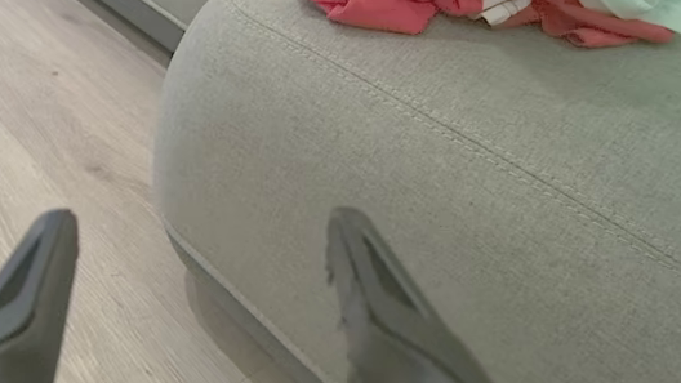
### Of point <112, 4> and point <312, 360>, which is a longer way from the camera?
point <112, 4>

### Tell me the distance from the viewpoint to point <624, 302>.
341 mm

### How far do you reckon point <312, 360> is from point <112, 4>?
770 mm

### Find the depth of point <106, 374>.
575 mm

